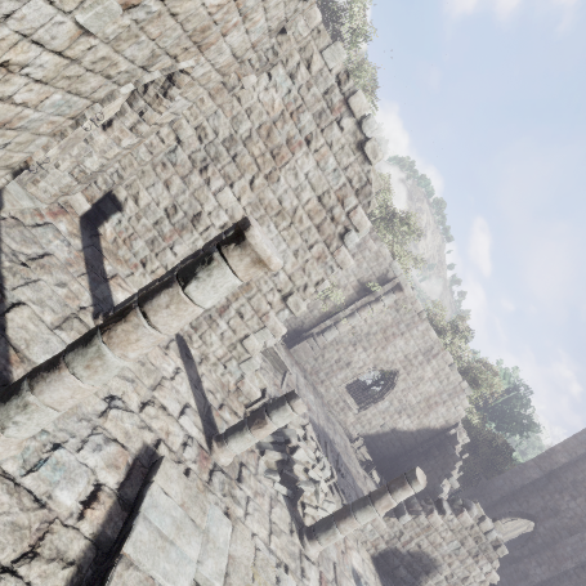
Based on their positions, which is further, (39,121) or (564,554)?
(564,554)

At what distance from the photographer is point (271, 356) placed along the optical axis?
647 inches

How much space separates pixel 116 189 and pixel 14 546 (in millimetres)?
7870

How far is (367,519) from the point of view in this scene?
928cm

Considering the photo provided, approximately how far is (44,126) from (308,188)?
565cm

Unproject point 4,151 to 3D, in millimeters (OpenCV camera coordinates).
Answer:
(-3950, -1908, 6033)

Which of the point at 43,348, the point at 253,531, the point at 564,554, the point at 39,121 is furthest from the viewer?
the point at 564,554

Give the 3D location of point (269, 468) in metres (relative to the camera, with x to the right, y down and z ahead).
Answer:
(-0.60, 4.65, 10.51)

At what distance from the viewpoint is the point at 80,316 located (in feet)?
25.2

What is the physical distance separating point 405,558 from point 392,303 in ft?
37.4

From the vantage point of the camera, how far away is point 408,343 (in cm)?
2165

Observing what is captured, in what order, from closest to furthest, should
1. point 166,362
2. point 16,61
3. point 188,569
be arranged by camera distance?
point 16,61, point 188,569, point 166,362

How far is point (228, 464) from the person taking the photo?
28.6 feet

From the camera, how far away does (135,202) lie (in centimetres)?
1020

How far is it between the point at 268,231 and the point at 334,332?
11.3m

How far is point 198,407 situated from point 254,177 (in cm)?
559

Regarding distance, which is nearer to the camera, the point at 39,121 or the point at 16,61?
the point at 16,61

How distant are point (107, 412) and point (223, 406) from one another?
4.17 metres

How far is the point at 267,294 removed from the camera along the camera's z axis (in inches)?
428

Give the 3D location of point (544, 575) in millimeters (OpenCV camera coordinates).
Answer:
(13888, 15591, 20856)

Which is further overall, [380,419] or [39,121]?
[380,419]

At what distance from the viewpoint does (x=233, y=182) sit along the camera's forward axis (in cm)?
1019

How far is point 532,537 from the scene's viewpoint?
74.4ft
